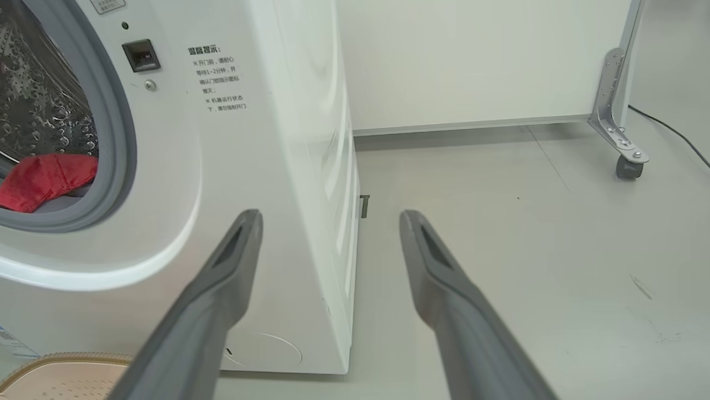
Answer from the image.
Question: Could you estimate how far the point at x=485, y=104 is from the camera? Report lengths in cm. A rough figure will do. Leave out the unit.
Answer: 86

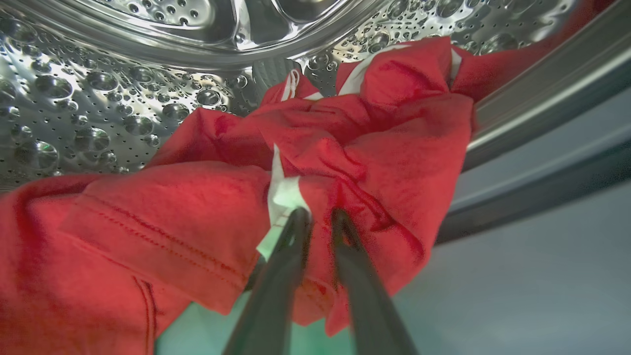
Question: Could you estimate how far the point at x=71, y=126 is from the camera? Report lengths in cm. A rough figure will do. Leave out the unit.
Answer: 19

